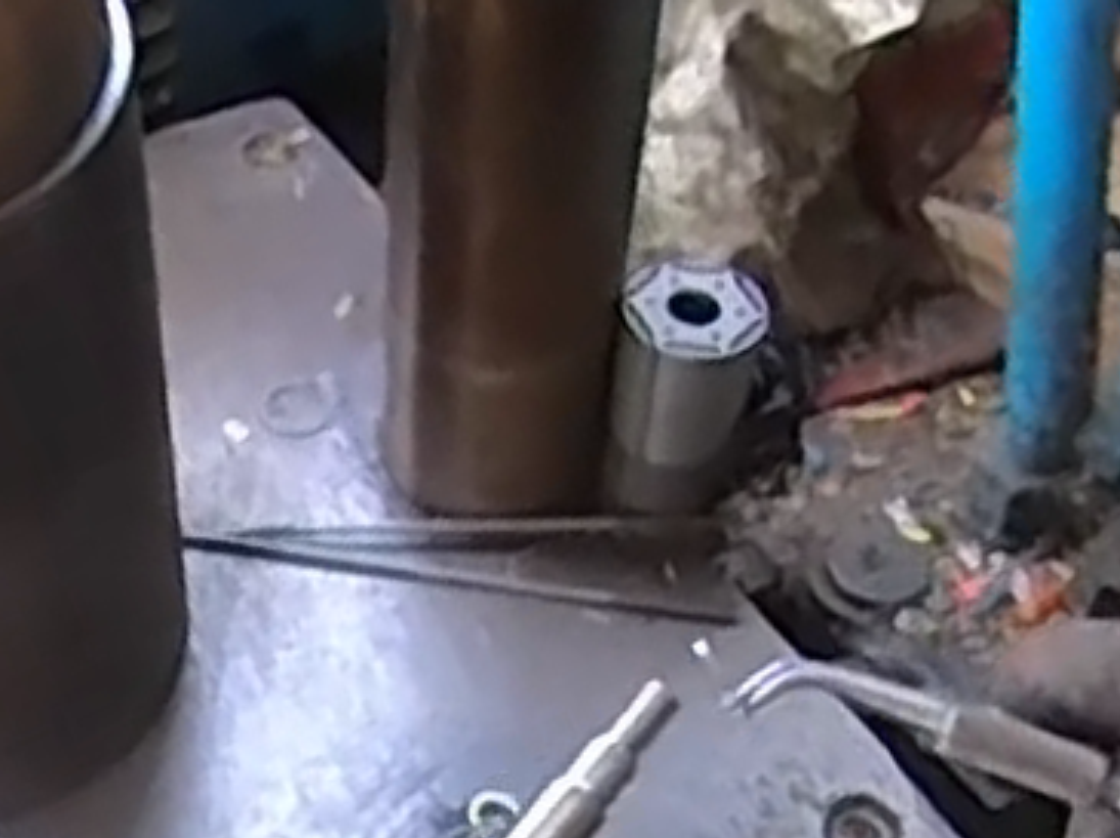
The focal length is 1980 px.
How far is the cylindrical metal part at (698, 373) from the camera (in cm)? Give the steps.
Edge pixels: (701, 261), (672, 515)
True span ≈ 7.1 cm
Apparent span = √((701 - 672)² + (515 - 261)²) = 256 px
Depth = focal length × true span / apparent span = 1980 × 7.1 / 256 = 54.9 cm
